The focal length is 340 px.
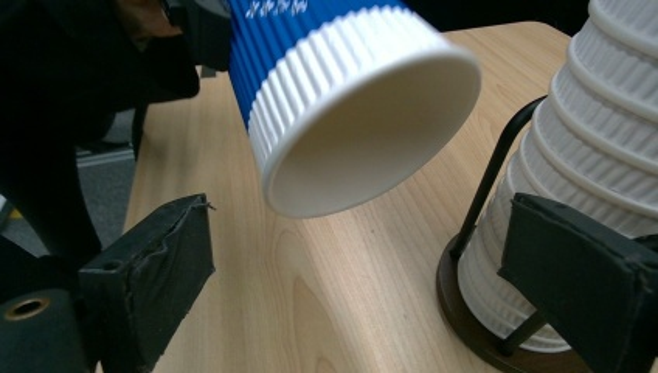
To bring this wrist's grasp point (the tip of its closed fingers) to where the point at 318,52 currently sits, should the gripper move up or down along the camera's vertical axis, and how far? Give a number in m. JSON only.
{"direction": "up", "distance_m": 0.043}

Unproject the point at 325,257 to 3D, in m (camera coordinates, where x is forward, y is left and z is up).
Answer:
(0.247, 0.002, -0.051)

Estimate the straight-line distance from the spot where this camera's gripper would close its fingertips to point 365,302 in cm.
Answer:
13.0

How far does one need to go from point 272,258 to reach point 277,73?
178mm

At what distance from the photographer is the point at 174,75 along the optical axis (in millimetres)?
274

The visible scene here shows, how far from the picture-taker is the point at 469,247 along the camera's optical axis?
0.204 metres

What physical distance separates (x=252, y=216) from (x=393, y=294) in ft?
0.413

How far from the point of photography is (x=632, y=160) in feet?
0.324

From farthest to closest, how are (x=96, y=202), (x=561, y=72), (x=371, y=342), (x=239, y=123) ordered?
1. (x=96, y=202)
2. (x=239, y=123)
3. (x=371, y=342)
4. (x=561, y=72)

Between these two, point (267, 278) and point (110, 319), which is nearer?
point (110, 319)

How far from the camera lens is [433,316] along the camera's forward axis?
21.4 cm

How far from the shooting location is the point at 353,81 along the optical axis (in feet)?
0.264

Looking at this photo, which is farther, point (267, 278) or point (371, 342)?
point (267, 278)

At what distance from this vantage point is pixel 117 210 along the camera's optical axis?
3.826 feet

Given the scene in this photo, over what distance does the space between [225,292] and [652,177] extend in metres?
0.222

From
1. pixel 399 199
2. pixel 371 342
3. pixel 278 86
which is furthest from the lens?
pixel 399 199

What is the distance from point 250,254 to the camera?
249 mm

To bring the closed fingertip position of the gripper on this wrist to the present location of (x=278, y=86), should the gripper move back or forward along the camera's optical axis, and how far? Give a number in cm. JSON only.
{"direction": "back", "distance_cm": 2.2}

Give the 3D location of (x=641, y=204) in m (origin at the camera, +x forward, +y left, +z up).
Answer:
(0.103, -0.096, -0.005)

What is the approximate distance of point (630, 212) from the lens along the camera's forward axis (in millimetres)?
107

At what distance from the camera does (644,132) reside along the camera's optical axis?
0.094 m

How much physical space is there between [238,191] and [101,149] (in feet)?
4.495

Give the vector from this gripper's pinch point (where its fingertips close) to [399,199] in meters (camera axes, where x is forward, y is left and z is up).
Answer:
(0.172, -0.052, -0.002)

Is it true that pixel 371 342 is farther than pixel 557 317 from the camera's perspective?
Yes

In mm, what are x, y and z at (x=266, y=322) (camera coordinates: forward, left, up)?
(213, 39, -86)

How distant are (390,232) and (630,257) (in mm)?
201

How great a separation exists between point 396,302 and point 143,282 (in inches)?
7.39
